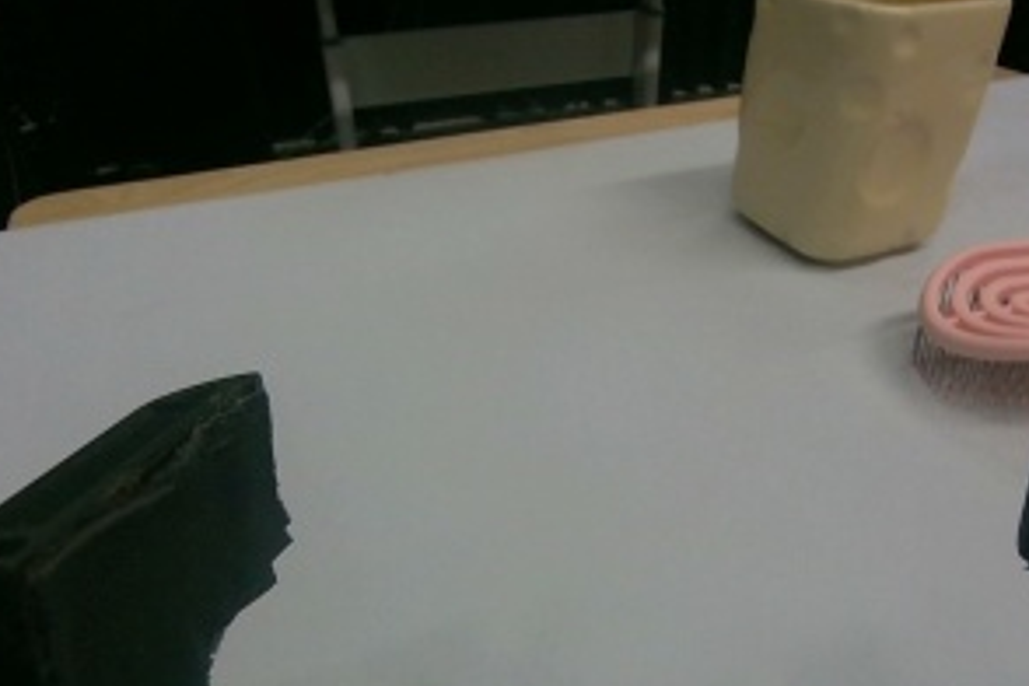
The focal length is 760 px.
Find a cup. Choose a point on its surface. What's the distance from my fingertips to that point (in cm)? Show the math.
Where the fingertips would meet: at (642, 429), depth ≈ 11.4 cm
Cup: at (873, 43), depth ≈ 28.6 cm
Forward = object depth − fingertip depth = 28.6 − 11.4 = 17.2 cm
Right of the fingertips ≈ 10.2 cm
Down from the fingertips ≈ -13.4 cm
Total distance = √(forward² + right² + down²) = √(17.2² + 10.2² + (-13.4)²) = 24.1 cm
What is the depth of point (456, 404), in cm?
26.6
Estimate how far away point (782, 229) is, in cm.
35.2
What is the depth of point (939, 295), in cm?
27.9
